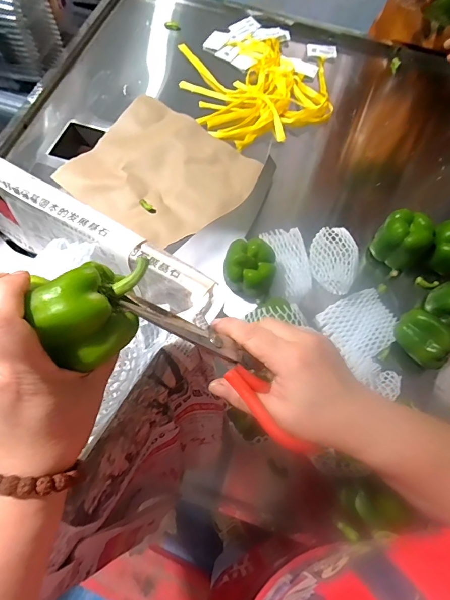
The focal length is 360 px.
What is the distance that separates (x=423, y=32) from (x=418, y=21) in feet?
0.085

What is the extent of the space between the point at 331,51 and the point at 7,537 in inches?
43.69

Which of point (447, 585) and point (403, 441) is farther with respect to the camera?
point (403, 441)

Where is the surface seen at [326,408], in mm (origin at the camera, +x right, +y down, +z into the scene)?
(76, 81, 270)

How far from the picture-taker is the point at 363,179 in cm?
121.8

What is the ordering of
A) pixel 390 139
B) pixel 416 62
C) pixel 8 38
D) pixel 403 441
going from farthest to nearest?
pixel 390 139 → pixel 416 62 → pixel 8 38 → pixel 403 441

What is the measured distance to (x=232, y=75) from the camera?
2.841 ft

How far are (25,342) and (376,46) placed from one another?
119.4 cm

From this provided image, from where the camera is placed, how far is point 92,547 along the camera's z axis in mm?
347

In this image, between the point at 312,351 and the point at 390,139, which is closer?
the point at 312,351

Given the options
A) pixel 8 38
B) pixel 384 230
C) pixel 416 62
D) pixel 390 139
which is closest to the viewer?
pixel 384 230

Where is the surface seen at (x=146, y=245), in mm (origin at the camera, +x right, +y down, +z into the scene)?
(-86, -59, 392)

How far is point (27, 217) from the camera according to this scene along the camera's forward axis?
45.3 centimetres

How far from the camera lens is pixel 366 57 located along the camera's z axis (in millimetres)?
1039

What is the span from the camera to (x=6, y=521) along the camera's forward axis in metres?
0.205

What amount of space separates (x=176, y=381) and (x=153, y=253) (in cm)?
14.0

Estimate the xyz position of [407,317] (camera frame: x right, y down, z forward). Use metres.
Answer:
(0.298, 0.029, 0.588)

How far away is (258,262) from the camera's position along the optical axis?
586 millimetres

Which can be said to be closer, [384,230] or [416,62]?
[384,230]

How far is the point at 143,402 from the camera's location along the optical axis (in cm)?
31.4

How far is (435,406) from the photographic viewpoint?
0.585 metres

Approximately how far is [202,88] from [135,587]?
135.3 cm

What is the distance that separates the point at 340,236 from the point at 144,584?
3.673 ft
